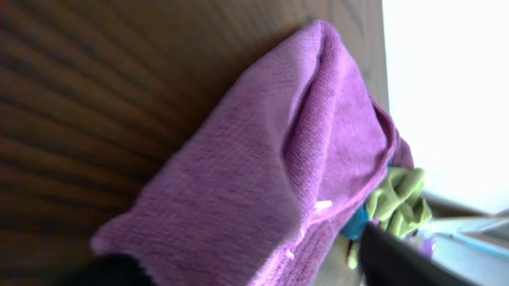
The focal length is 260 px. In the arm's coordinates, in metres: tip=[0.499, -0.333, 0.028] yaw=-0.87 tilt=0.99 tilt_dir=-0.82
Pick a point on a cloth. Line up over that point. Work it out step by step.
Cloth: at (242, 210)
Where the gripper would land: (254, 234)
Offset right in the picture: about -0.005 m
Offset up in the picture: about 0.014 m
Picture right, in the arm's axes = (cos(yaw), sin(yaw)) = (cos(-0.87), sin(-0.87)) = (0.645, -0.764)
Picture up, in the arm's axes = (-sin(yaw), cos(yaw)) = (0.764, 0.645)
Move = offset right * picture right + offset up * picture up = -0.005 * (0.645, -0.764) + 0.014 * (0.764, 0.645) = (0.007, 0.013) m
Goal = tip + move = (0.499, -0.333) + (0.007, 0.013) = (0.506, -0.320) m
Length of the move = sqrt(0.007^2 + 0.013^2) = 0.015 m
Already lined up (within 0.02 m)? 0.015 < 0.02, so yes
